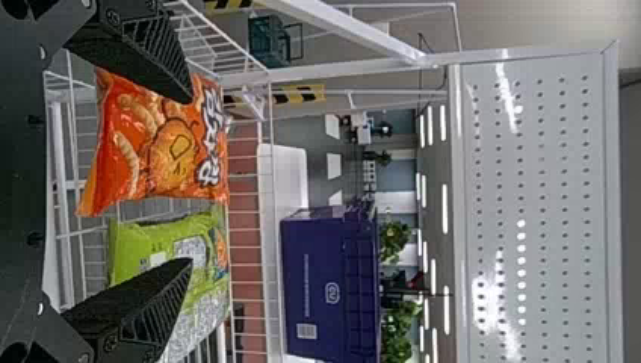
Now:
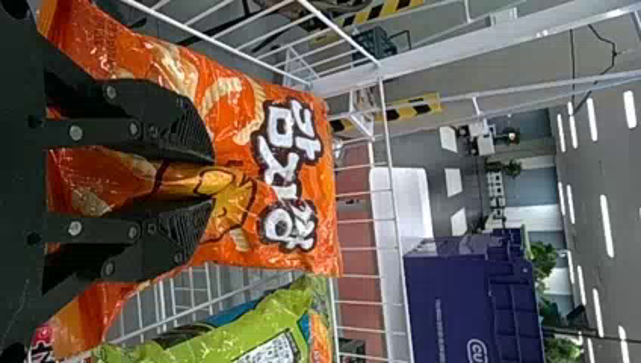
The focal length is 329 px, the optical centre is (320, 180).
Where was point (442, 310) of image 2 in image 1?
[309, 263]
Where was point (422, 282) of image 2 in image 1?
[296, 240]
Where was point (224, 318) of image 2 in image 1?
[165, 221]
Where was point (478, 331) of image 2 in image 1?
[334, 276]
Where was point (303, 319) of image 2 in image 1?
[211, 231]
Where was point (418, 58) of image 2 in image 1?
[293, 74]
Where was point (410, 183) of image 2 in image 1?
[291, 160]
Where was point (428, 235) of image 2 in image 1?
[304, 205]
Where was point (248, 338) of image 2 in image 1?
[182, 232]
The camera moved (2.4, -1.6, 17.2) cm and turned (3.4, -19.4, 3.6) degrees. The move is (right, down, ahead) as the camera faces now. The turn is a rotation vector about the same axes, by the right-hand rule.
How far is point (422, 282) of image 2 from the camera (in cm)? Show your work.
In image 1: (296, 240)
Lens distortion: small
With the camera's turn undone = (296, 240) rotated by (-3.4, 19.4, -3.6) degrees = (415, 261)
Disparity in y = 261 - 282 = -21 px
Pixels from centre = 261 - 180 = 81 px
Depth = (focal length * move down - pixels from centre * move ahead) / disparity = (329 * (-1.6) - 81 * 17.2) / (-21) = (-526.4 - 1393.2) / (-21) = -1919.6 / (-21) = 91.4 cm
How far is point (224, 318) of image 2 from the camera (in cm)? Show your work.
In image 1: (165, 221)
Lens distortion: small
With the camera's turn undone = (165, 221) rotated by (-3.4, 19.4, -3.6) degrees = (289, 242)
Disparity in y = 242 - 318 = -76 px
Pixels from centre = 242 - 180 = 62 px
Depth = (focal length * move down - pixels from centre * move ahead) / disparity = (329 * (-1.6) - 62 * 17.2) / (-76) = (-526.4 - 1066.4) / (-76) = -1592.8 / (-76) = 21.0 cm
